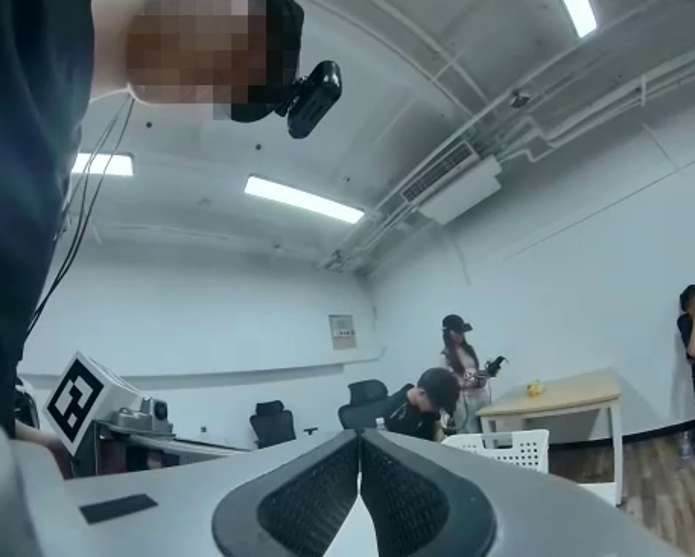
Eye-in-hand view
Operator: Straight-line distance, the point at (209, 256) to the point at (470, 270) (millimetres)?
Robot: approximately 3384 mm
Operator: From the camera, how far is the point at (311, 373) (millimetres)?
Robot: approximately 2985 mm
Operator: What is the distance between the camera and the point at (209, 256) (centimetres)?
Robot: approximately 292.5 cm
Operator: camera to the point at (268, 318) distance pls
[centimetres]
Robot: approximately 299.3 cm
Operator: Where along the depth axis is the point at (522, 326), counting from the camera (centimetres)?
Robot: approximately 201.8 cm
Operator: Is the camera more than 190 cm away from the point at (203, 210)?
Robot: yes
